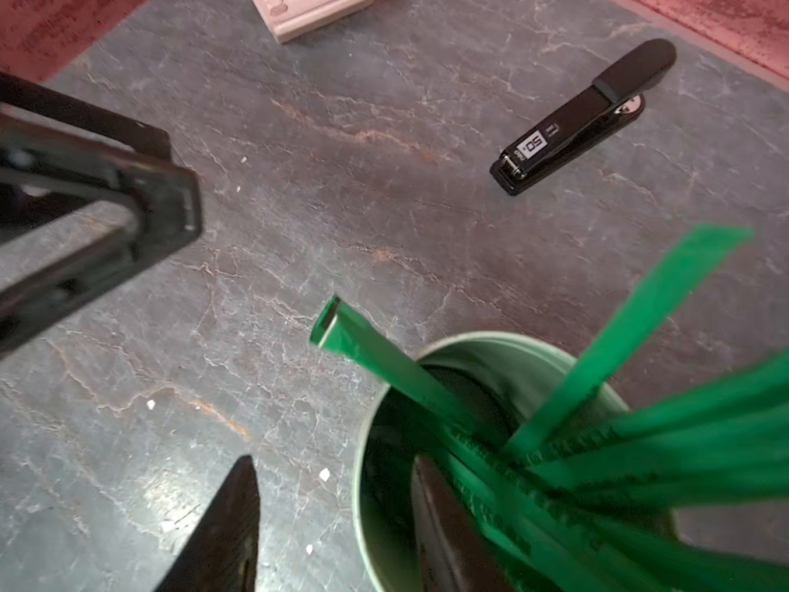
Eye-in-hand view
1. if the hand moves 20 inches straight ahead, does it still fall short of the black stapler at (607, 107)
no
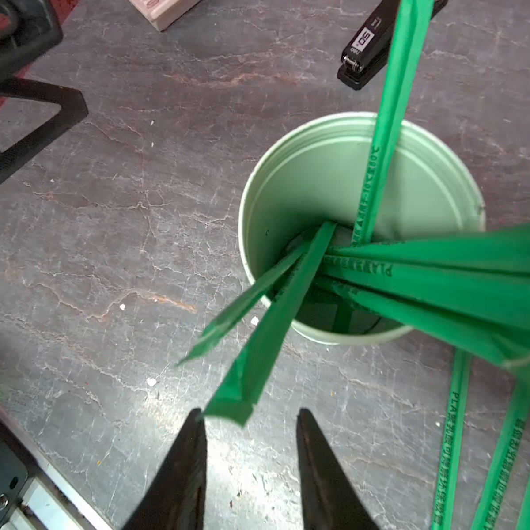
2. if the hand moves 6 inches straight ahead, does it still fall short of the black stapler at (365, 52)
yes
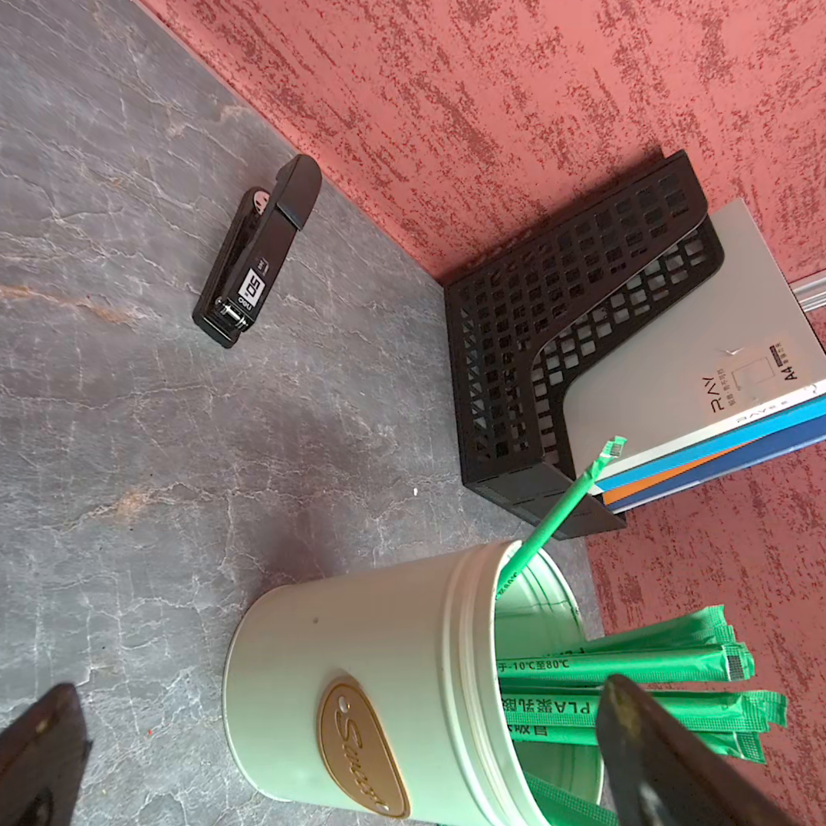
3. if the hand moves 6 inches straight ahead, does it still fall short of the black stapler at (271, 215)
yes
